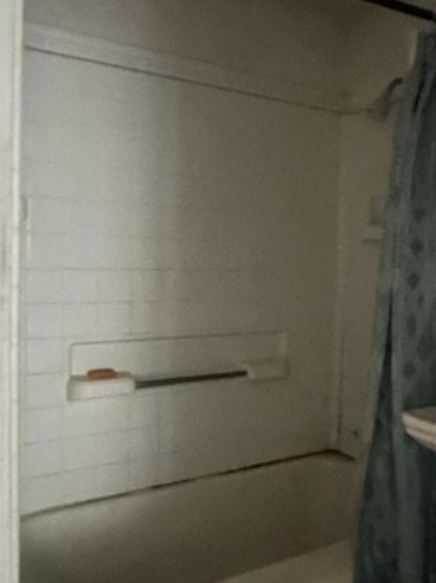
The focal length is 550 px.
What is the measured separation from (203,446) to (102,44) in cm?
150

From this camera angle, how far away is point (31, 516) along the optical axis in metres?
1.81

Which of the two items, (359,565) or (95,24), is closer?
(359,565)

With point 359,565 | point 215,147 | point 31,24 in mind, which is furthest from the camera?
point 215,147

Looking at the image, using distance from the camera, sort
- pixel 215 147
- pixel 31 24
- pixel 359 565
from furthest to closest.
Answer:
pixel 215 147 → pixel 31 24 → pixel 359 565

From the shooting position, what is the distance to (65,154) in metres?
1.87

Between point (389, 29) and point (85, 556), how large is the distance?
2252mm

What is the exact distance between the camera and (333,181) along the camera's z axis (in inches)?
94.4

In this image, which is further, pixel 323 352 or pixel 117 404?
pixel 323 352

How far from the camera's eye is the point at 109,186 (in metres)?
1.94

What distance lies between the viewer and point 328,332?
2444 millimetres

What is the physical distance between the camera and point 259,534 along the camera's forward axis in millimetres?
2228

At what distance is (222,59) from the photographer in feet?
6.83

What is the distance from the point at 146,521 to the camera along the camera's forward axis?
6.60ft

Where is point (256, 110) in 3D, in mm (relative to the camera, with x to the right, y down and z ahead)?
(162, -722, 2176)

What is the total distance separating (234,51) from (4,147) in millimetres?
1325

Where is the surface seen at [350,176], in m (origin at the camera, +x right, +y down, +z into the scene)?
(0.59, -0.51, 2.36)

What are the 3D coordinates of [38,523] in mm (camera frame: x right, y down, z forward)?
(-558, 731, 1809)

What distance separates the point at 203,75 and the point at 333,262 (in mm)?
970

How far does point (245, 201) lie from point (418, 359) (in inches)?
38.1

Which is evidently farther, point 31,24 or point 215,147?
point 215,147

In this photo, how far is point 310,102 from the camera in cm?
227

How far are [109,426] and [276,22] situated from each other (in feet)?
5.51
